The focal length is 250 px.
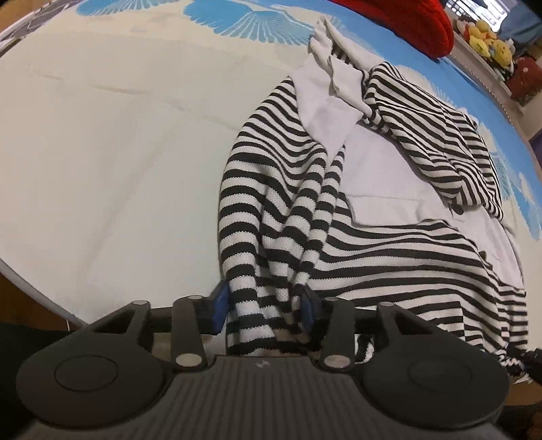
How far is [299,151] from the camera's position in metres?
0.219

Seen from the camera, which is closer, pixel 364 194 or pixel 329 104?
pixel 364 194

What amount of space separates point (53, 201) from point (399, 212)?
0.998 ft

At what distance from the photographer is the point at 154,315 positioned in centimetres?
8.5

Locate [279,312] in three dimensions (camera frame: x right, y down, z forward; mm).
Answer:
(9, 53, 151)

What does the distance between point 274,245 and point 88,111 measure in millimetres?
221

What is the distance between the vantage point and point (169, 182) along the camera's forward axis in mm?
180

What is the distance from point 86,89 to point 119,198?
15.8 centimetres

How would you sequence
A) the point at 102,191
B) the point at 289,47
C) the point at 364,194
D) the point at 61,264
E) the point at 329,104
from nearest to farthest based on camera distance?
the point at 61,264
the point at 102,191
the point at 364,194
the point at 329,104
the point at 289,47

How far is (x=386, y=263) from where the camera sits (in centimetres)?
17.5

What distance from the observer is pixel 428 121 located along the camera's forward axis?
261 millimetres

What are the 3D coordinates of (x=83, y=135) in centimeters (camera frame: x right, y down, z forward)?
(-16.5, -8.3, 17.4)

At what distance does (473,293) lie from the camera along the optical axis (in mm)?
185

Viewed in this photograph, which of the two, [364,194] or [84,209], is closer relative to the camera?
[84,209]

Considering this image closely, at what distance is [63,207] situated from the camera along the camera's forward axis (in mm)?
148

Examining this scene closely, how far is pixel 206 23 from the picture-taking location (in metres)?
0.290

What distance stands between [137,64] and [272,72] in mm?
165

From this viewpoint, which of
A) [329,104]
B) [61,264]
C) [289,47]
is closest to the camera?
[61,264]

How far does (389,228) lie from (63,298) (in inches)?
10.32

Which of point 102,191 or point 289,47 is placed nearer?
point 102,191

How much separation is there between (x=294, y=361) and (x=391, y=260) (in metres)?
0.146

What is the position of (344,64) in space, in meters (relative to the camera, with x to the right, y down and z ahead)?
(0.114, -0.238, 0.302)

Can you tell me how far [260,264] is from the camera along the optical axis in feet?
0.538
